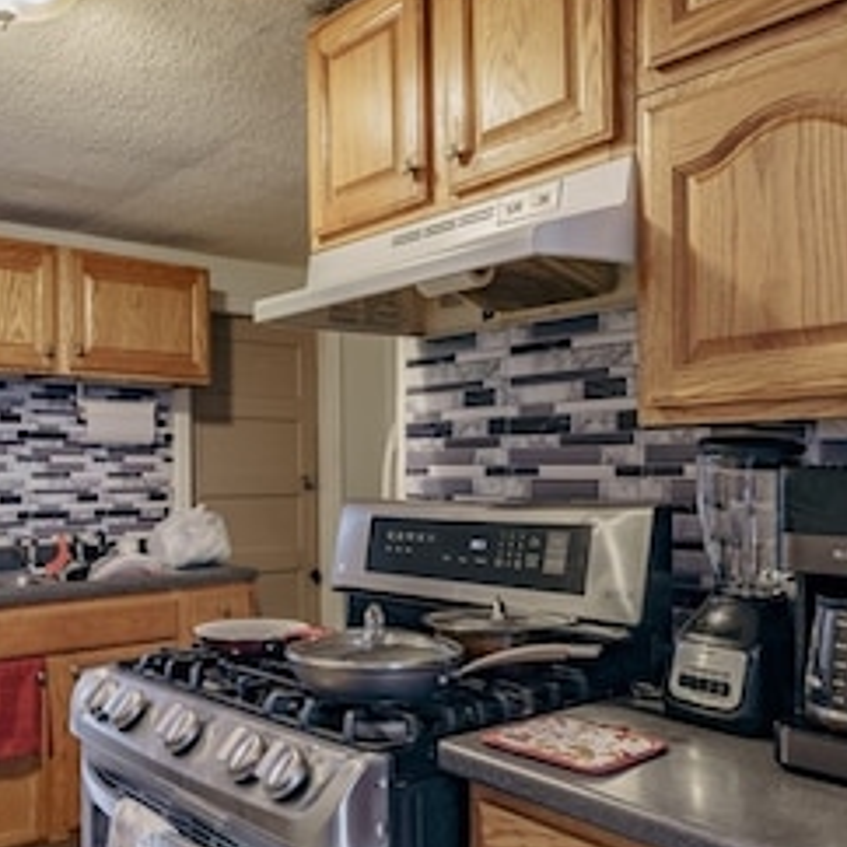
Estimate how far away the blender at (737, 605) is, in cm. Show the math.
Edge pixels: (753, 435), (725, 730)
Physical size ≈ 39.4 cm
Apparent size = √((753 − 725)² + (730 − 435)²) = 296 px
Focal length ≈ 960 px
Depth = focal length × physical size / apparent size = 960 × 39.4 / 296 = 127.8 cm
